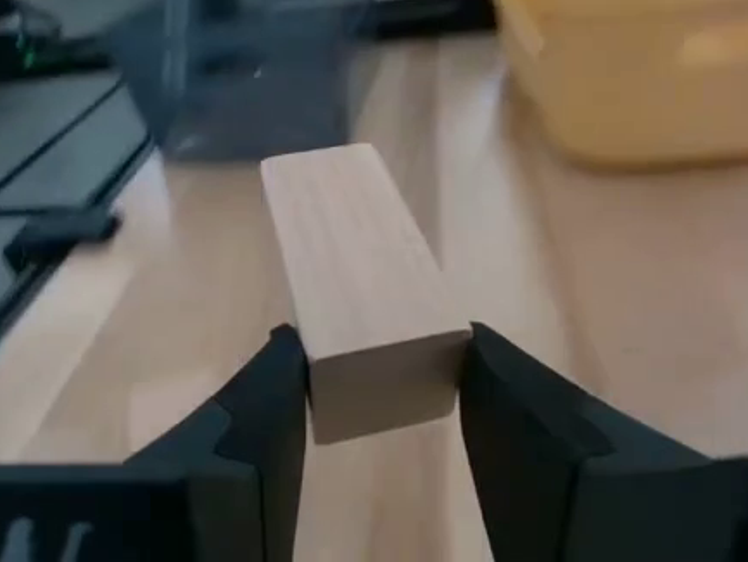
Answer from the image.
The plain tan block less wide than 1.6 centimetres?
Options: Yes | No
No
